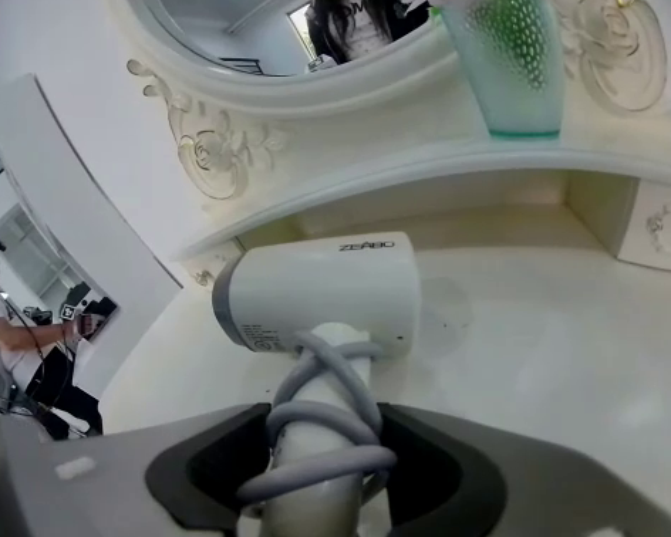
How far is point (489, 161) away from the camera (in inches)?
4.50

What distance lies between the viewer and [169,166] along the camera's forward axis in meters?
0.35

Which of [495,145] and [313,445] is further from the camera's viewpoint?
[495,145]

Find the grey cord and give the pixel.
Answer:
(329, 412)

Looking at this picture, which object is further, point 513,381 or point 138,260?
point 138,260

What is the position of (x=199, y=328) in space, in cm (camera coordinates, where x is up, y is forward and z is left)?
(-7.6, 24.5, 18.0)

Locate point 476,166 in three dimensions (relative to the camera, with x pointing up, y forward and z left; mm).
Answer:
(66, 119, -88)

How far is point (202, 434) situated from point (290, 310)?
7.0 cm

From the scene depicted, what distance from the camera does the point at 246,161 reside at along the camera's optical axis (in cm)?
28.5

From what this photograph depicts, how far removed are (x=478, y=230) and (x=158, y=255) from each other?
39.05 inches

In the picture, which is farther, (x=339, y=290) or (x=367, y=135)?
(x=367, y=135)

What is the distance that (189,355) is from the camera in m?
0.21

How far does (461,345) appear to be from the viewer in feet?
0.39

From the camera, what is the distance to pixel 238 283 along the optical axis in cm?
11.5

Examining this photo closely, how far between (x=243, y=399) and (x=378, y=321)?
124 mm

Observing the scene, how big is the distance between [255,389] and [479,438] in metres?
0.15

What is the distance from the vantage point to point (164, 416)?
0.484ft

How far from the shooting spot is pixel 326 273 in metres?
0.11
